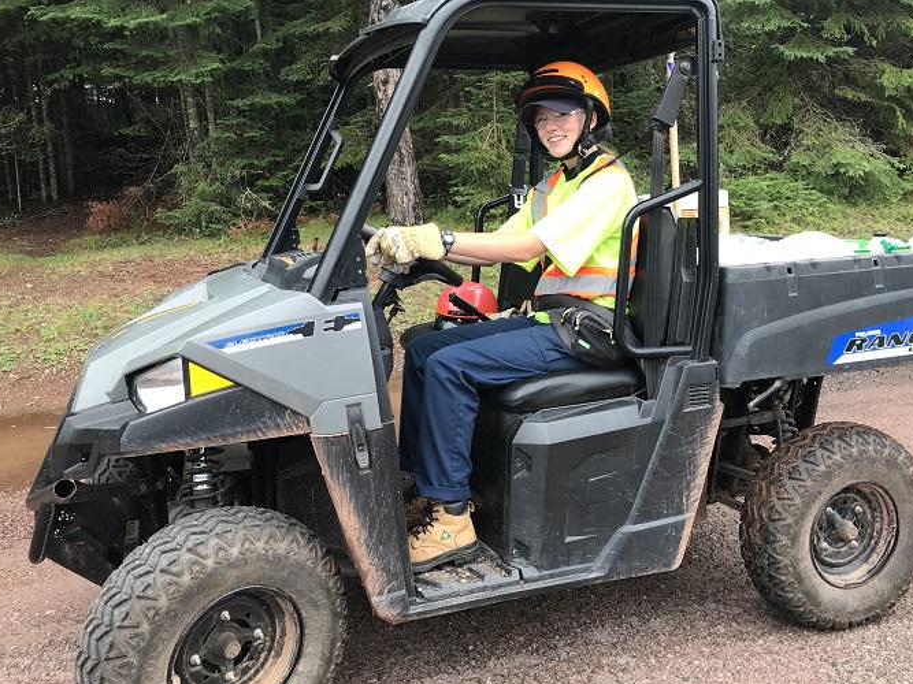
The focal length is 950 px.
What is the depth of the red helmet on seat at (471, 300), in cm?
402.0
